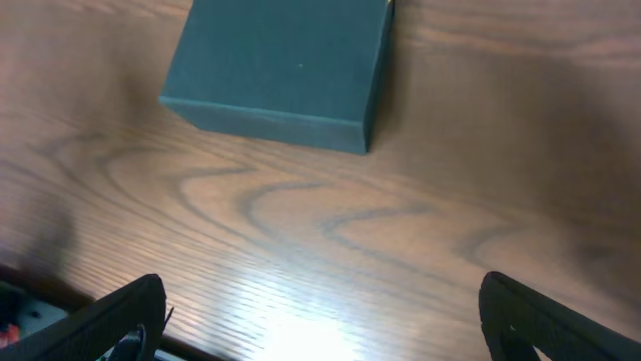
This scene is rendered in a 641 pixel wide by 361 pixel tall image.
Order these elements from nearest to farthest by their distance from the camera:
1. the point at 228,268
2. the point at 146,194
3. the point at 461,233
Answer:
1. the point at 461,233
2. the point at 228,268
3. the point at 146,194

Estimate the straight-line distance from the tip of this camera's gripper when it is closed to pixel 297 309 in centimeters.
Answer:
25.5

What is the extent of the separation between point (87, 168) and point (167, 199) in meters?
0.132

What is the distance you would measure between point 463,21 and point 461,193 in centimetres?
19.6

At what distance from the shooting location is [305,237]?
0.345 meters

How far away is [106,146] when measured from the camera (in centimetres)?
42.4

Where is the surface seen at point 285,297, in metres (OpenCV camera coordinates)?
(-0.033, 0.122, 0.335)

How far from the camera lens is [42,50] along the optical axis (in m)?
0.488

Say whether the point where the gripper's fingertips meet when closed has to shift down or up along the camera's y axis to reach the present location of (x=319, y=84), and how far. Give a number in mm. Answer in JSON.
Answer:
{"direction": "up", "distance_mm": 116}

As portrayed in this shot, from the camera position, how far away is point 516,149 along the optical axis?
322 mm

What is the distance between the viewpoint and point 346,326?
0.318 meters

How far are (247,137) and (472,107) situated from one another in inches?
9.86

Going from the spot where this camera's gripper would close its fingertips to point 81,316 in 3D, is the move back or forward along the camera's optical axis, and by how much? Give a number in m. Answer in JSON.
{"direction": "back", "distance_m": 0.025}

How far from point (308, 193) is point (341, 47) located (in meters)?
0.152

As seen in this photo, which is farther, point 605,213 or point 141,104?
point 141,104

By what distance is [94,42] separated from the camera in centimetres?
47.0

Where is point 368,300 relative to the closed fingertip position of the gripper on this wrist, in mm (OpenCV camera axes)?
(50, 84, 224)

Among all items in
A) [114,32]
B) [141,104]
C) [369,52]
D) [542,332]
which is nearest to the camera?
[542,332]

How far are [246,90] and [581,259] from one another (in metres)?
0.338

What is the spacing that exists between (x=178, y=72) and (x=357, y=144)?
187 millimetres

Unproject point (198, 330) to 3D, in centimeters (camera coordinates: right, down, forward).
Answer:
(-12.7, 16.2, 34.6)

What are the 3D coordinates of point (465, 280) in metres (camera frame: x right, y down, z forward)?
(0.140, 0.096, 0.306)

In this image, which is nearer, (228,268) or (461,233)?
(461,233)

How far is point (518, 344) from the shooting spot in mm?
77

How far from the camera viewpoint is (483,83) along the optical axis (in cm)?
34.4

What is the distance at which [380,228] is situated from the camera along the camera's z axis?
0.332 meters

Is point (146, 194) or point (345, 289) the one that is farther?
point (146, 194)
